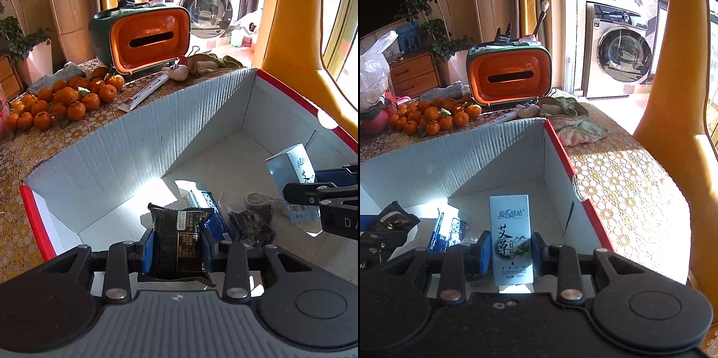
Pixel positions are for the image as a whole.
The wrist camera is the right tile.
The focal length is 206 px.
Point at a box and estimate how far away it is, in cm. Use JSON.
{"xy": [450, 168], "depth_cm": 26.5}
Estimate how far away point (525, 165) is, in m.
0.286
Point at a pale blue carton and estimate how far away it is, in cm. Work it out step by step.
Position in the image: (511, 234)
Edges: (508, 195), (514, 285)
Apparent size = √((514 − 508)² + (285 − 195)²) = 90 px
True size ≈ 6.3 cm
Depth = focal length × true size / apparent size = 206 × 6.3 / 90 = 14.4 cm
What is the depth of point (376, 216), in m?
0.184
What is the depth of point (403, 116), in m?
0.475
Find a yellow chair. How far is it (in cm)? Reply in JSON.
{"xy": [681, 138], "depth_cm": 36.5}
